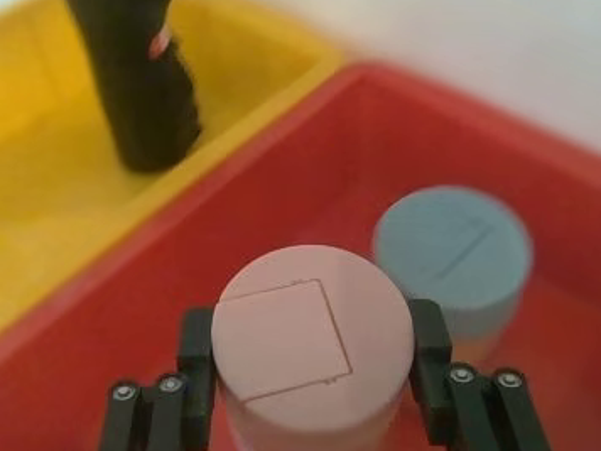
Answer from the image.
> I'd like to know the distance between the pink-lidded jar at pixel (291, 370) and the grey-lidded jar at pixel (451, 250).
8.4 cm
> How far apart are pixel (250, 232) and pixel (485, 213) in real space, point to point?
10.7 cm
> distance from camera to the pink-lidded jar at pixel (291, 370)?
15.6 cm
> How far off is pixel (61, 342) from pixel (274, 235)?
11.1 cm
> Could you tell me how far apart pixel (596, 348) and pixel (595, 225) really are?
5.4 cm
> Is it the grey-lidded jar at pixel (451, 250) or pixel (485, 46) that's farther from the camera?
pixel (485, 46)
